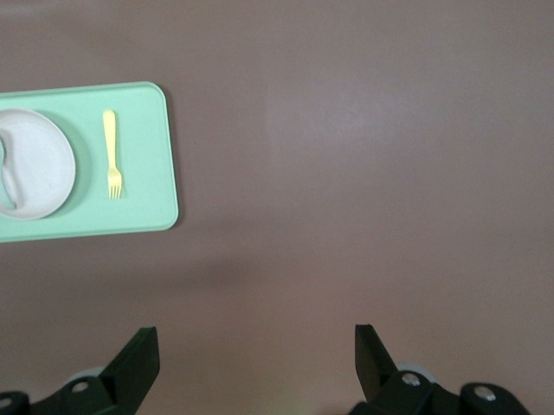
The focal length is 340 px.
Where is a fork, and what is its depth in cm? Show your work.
Location: (114, 176)
Edges: (109, 109), (116, 198)
Span in pixels = √((116 - 109)² + (198 - 109)²) = 89 px
Physical span ≈ 16.0 cm
Distance from the camera = focal length × physical span / span in pixels = 340 × 16.0 / 89 = 61.1 cm
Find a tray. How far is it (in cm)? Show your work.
Location: (147, 207)
Edges: (78, 87), (89, 234)
Span in pixels = √((89 - 78)² + (234 - 87)²) = 147 px
Physical span ≈ 26.7 cm
Distance from the camera = focal length × physical span / span in pixels = 340 × 26.7 / 147 = 61.8 cm
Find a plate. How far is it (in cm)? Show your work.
Location: (39, 162)
Edges: (37, 112), (37, 218)
Span in pixels = 218 - 112 = 106 px
Physical span ≈ 19.0 cm
Distance from the camera = focal length × physical span / span in pixels = 340 × 19.0 / 106 = 60.9 cm
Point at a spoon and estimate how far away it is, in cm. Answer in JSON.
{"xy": [6, 201], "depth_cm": 60.8}
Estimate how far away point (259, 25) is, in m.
0.58
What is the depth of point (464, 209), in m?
0.62
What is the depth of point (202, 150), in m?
0.61
